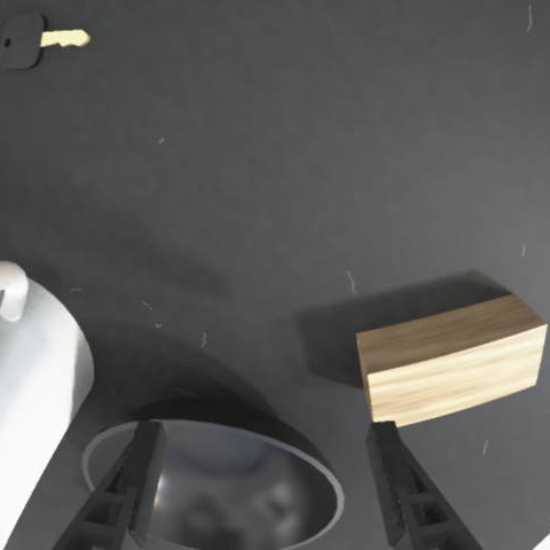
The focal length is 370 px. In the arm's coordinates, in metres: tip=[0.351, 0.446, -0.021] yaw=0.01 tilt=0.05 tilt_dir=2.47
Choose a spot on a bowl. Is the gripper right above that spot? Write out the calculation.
Bowl: pixel (227, 477)
Spot straight below the gripper: (272, 333)
Offset right in the picture ~ -0.026 m
Offset up in the picture ~ -0.103 m
Picture right, in the arm's axes = (cos(yaw), sin(yaw)) = (cos(0.01), sin(0.01)) = (1.000, 0.010)
Picture up, in the arm's axes = (-sin(yaw), cos(yaw)) = (-0.010, 1.000)
Move = offset right * picture right + offset up * picture up = -0.026 * (1.000, 0.010) + (-0.103) * (-0.010, 1.000) = (-0.025, -0.103) m
Goal = tip + move = (0.351, 0.446) + (-0.025, -0.103) = (0.326, 0.343) m
Length of the move = sqrt((-0.025)**2 + (-0.103)**2) = 0.106 m
Lined up (within 0.02 m)? 0.106 >= 0.02, so no
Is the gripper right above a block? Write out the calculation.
Block: pixel (450, 360)
Spot straight below the gripper: (272, 333)
Offset right in the picture ~ 0.068 m
Offset up in the picture ~ 0.006 m, ignoring height (the point only appears below the landing spot because of the viewpoint)
Picture right, in the arm's axes = (cos(yaw), sin(yaw)) = (cos(0.01), sin(0.01)) = (1.000, 0.010)
Picture up, in the arm's axes = (-sin(yaw), cos(yaw)) = (-0.010, 1.000)
Move = offset right * picture right + offset up * picture up = 0.068 * (1.000, 0.010) + 0.006 * (-0.010, 1.000) = (0.068, 0.007) m
Goal = tip + move = (0.351, 0.446) + (0.068, 0.007) = (0.419, 0.453) m
Length of the move = sqrt(0.068**2 + 0.007**2) = 0.068 m
Lined up (within 0.02 m)? 0.068 >= 0.02, so no
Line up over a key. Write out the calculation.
Key: pixel (32, 41)
Spot straight below the gripper: (272, 333)
Offset right in the picture ~ -0.097 m
Offset up in the picture ~ 0.129 m
Picture right, in the arm's axes = (cos(yaw), sin(yaw)) = (cos(0.01), sin(0.01)) = (1.000, 0.010)
Picture up, in the arm's axes = (-sin(yaw), cos(yaw)) = (-0.010, 1.000)
Move = offset right * picture right + offset up * picture up = -0.097 * (1.000, 0.010) + 0.129 * (-0.010, 1.000) = (-0.098, 0.128) m
Goal = tip + move = (0.351, 0.446) + (-0.098, 0.128) = (0.253, 0.574) m
Length of the move = sqrt((-0.098)**2 + 0.128**2) = 0.161 m
Lined up before the move (within 0.02 m)? 0.161 >= 0.02, so no
